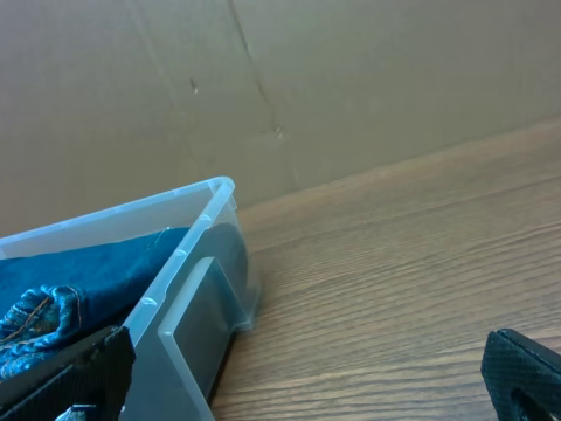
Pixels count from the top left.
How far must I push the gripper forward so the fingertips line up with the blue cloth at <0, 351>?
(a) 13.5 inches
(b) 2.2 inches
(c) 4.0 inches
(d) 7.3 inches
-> c
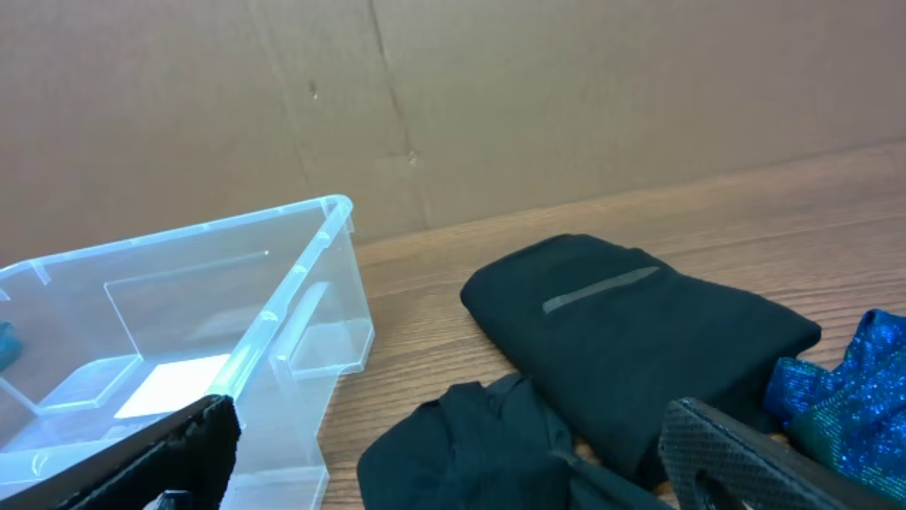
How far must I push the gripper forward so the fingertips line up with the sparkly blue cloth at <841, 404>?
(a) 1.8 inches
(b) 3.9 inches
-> b
